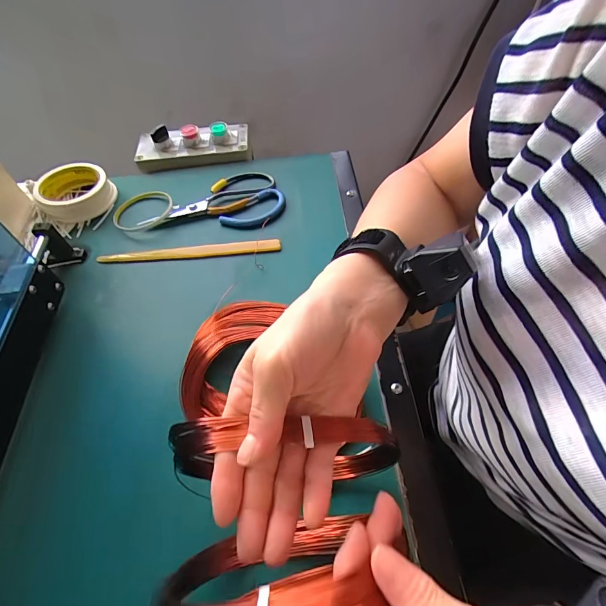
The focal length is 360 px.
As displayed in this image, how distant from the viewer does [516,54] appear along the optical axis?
0.746ft

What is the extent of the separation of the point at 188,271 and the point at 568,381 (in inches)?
15.54

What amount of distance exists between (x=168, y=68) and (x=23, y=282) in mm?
685

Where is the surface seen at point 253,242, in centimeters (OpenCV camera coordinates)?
(-6.1, -7.5, 44.6)

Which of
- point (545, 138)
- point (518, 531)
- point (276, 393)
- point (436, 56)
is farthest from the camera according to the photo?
point (436, 56)

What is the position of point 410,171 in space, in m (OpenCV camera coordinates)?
(0.098, -0.120, 0.326)

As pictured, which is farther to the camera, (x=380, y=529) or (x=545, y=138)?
(x=545, y=138)

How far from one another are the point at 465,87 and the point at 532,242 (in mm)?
1097

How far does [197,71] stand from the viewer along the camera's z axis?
81.3cm

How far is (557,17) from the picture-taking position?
203 millimetres

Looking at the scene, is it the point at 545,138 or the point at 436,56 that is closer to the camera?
the point at 545,138

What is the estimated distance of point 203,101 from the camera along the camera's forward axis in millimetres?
975

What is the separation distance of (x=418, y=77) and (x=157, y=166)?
0.919m

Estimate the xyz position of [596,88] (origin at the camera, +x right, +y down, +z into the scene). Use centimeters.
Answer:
(15.1, -11.0, 18.5)

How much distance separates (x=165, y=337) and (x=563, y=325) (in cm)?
40.7

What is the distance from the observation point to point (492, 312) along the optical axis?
245 millimetres

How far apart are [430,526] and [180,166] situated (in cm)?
59.6

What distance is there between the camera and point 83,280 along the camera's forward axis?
0.442 meters

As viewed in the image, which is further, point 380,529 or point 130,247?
point 130,247

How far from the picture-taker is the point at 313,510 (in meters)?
0.185

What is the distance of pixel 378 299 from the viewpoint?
21.5cm

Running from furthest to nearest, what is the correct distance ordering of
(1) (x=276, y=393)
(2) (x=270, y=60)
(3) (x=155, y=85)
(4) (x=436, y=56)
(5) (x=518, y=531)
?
1. (4) (x=436, y=56)
2. (3) (x=155, y=85)
3. (2) (x=270, y=60)
4. (5) (x=518, y=531)
5. (1) (x=276, y=393)

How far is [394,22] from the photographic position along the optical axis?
2.694ft
